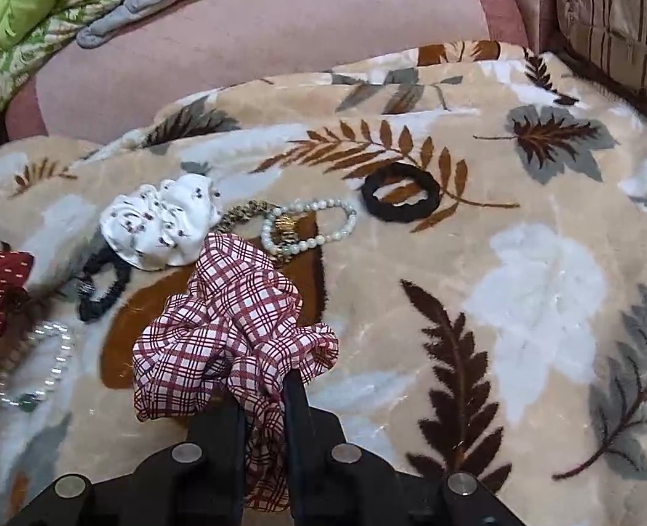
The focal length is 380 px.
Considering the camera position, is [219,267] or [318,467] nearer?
[318,467]

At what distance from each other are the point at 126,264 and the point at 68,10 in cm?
40.4

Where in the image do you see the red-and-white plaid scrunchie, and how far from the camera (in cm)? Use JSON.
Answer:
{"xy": [228, 328], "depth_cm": 11.2}

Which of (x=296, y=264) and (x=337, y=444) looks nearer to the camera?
(x=337, y=444)

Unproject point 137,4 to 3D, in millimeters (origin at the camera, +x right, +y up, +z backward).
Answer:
(-211, 327, -346)

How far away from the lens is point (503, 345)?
173 mm

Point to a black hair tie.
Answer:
(101, 285)

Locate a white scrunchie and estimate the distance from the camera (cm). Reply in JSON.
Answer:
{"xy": [160, 223], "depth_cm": 21.9}

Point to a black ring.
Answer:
(400, 193)

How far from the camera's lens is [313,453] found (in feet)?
0.254

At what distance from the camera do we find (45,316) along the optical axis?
0.222 m

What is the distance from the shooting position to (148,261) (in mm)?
230

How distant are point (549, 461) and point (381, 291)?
0.127 meters

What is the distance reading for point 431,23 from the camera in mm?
422

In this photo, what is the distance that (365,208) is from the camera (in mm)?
259

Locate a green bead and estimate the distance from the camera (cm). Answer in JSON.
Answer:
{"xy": [28, 402], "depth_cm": 16.9}

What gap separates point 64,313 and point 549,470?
30.4 cm

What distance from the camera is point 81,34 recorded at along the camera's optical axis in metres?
0.357

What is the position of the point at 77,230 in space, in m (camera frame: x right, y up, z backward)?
(-0.218, 0.032, -0.287)

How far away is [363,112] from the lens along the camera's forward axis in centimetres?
35.7

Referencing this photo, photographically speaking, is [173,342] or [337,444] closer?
[337,444]

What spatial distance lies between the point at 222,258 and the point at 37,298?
0.729ft
